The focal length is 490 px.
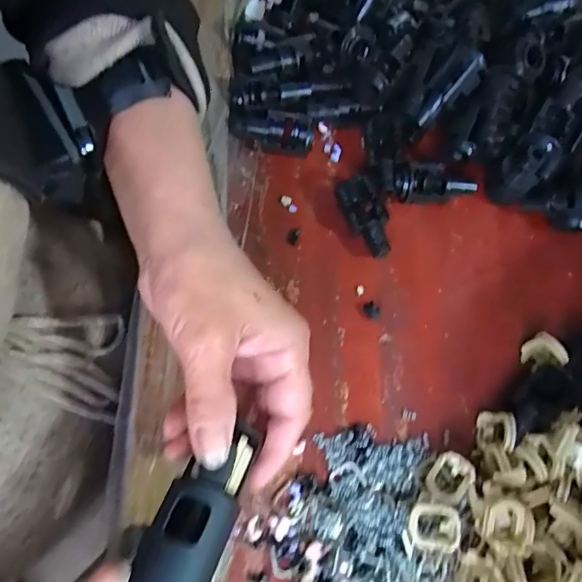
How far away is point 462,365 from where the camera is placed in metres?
0.30

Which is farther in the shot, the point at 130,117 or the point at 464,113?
the point at 464,113

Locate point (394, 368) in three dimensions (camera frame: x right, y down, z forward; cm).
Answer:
(6.5, 4.9, 30.0)

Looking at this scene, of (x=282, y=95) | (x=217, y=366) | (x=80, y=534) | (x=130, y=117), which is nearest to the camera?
(x=217, y=366)

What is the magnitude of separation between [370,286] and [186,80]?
16.2 centimetres

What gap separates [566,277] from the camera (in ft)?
1.10

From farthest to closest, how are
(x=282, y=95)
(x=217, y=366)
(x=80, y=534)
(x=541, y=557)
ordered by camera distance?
(x=282, y=95) > (x=80, y=534) > (x=541, y=557) > (x=217, y=366)

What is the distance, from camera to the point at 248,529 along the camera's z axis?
0.26m

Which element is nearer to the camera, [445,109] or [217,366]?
[217,366]

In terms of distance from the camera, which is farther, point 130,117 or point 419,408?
point 419,408

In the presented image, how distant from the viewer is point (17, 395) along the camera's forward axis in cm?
23.6

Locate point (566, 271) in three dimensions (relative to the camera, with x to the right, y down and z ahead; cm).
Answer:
(19.4, -1.4, 33.8)

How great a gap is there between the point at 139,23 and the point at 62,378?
172 millimetres

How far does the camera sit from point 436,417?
290 mm

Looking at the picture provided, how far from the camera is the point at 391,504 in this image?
26.0 cm

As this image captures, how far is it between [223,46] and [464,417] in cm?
29.9

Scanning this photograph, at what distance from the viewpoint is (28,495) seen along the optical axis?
0.24m

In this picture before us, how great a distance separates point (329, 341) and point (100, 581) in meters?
0.17

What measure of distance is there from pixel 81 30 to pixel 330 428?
0.23 metres

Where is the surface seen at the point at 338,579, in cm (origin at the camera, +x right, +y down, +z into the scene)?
(2.5, 15.0, 24.8)

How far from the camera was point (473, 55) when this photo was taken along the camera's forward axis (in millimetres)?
320

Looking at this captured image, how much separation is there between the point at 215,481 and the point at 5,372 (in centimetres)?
11.7

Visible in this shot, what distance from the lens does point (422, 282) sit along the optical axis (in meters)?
0.33
